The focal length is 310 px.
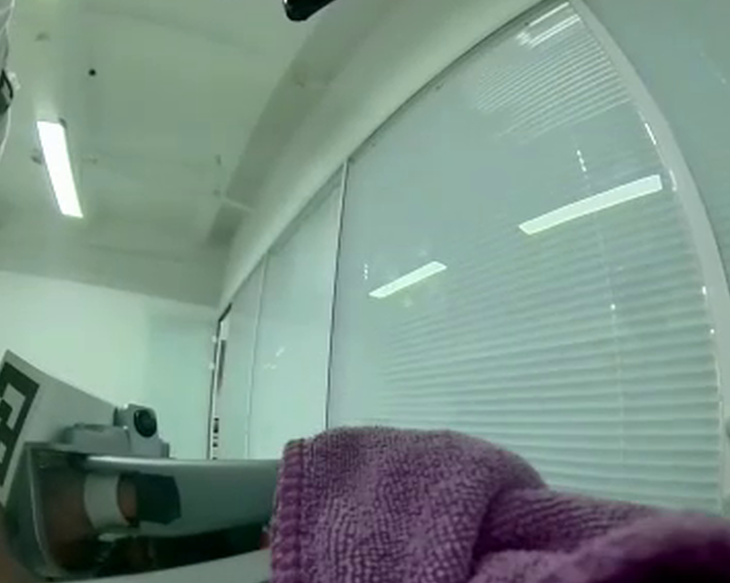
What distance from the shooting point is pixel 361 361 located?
3.288 feet

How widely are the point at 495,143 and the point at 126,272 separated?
4.064 meters

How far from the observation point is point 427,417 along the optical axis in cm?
70.6

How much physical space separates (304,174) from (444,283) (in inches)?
61.90

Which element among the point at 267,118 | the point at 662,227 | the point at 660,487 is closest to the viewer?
the point at 660,487

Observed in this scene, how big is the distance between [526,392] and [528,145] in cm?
58.4

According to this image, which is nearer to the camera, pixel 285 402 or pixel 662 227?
pixel 662 227

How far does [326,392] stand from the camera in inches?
44.87

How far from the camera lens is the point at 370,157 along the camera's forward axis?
4.485 ft

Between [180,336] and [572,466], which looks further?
[180,336]

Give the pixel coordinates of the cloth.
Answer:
[512,579]

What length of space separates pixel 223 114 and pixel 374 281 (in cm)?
228.4

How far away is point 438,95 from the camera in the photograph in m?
1.081

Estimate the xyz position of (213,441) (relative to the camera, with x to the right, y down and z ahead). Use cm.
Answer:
(-183.3, 166.4, 321.6)

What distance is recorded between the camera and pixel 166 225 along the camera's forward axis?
369.7 cm

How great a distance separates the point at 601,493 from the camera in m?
0.344

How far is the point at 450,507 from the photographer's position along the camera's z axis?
5.8cm

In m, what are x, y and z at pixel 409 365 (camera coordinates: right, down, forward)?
(0.118, 0.197, 0.813)
